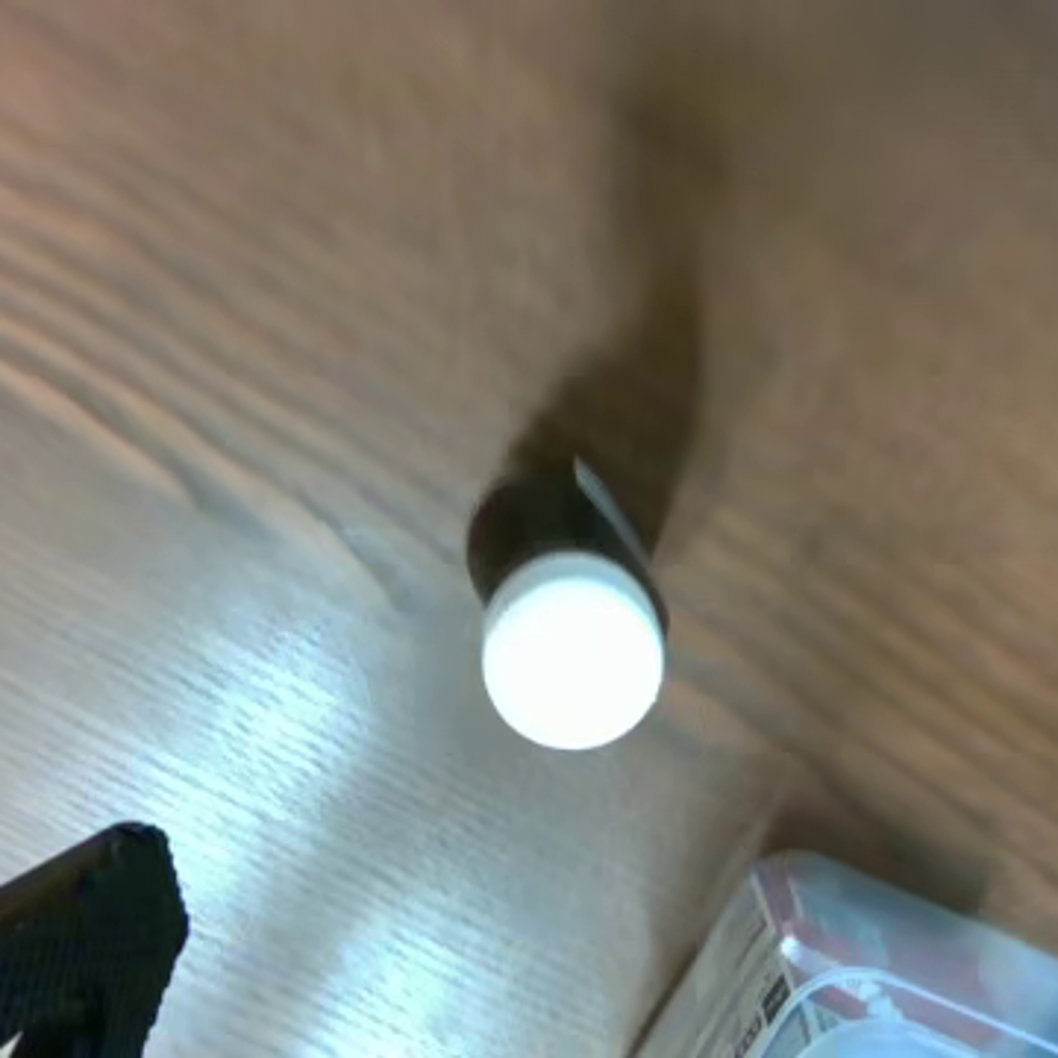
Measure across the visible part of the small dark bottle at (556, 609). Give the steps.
True size ~ 2.8 cm
Opposite edges: (487, 628), (651, 585)
Size in pixels = sqrt((651 - 487)**2 + (628 - 585)**2) = 170 px
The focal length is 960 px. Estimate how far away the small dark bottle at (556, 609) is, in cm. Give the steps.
Depth = focal length * true size / size in pixels = 960 * 2.8 / 170 = 15.8 cm
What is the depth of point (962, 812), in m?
0.29
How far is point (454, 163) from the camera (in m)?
0.25
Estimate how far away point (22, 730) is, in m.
0.27
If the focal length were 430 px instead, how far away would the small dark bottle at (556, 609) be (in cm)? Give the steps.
Depth = focal length * true size / size in pixels = 430 * 2.8 / 170 = 7.1 cm
